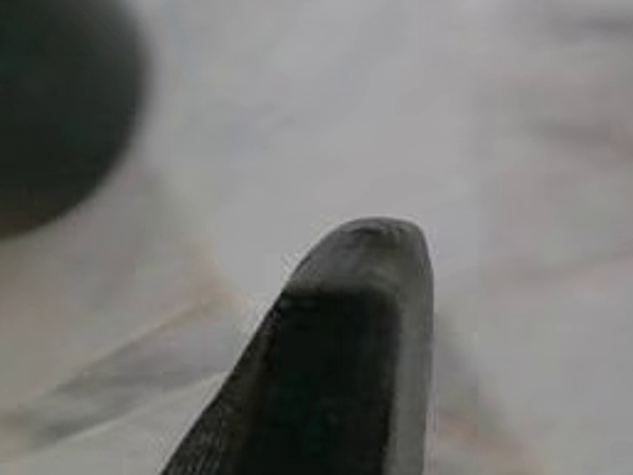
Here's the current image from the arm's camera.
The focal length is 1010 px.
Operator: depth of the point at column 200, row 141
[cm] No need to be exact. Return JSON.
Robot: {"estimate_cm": 80}
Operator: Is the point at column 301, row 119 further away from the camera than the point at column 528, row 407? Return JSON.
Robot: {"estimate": true}
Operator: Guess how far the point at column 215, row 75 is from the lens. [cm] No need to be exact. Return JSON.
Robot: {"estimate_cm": 80}
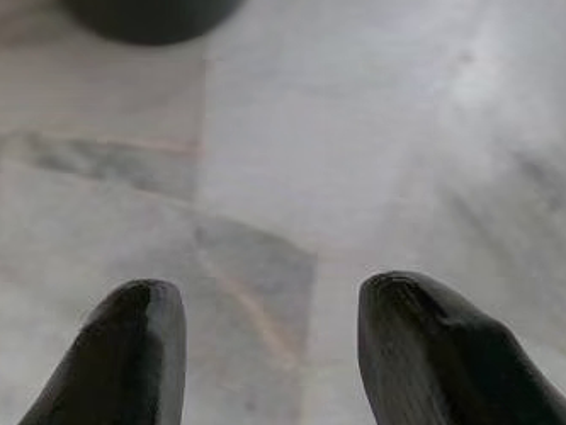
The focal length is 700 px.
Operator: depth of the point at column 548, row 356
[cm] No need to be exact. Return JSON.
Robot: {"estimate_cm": 68}
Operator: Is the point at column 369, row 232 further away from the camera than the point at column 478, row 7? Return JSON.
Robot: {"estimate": false}
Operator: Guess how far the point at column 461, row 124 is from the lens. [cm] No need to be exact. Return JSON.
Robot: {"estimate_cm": 74}
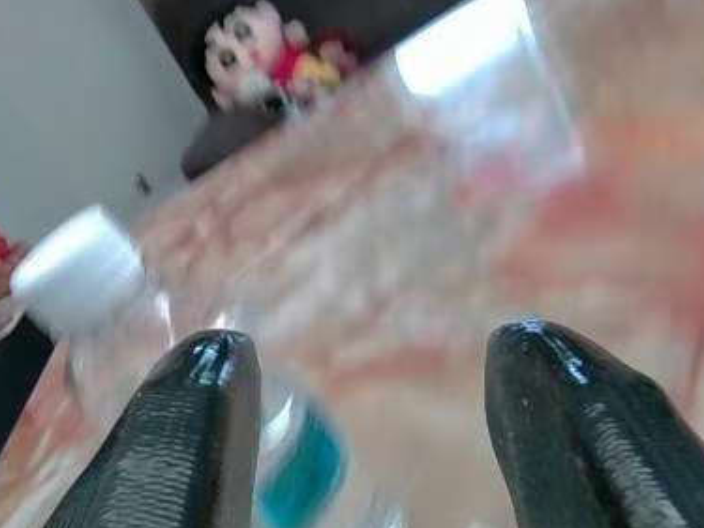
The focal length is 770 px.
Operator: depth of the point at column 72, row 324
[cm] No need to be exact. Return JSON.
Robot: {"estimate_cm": 18}
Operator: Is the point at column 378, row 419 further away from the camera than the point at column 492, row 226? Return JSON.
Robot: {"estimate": false}
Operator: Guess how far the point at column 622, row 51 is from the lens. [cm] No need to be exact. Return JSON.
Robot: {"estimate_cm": 48}
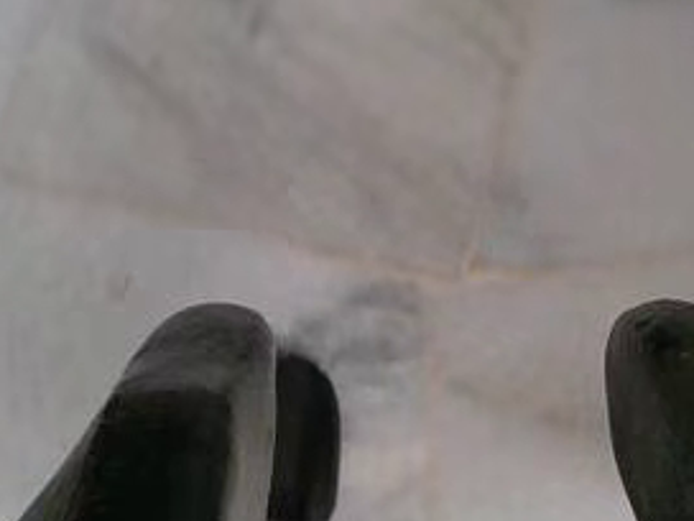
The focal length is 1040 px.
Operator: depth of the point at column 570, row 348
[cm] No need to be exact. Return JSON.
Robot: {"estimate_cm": 70}
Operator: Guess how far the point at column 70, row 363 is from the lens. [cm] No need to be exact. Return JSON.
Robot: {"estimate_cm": 68}
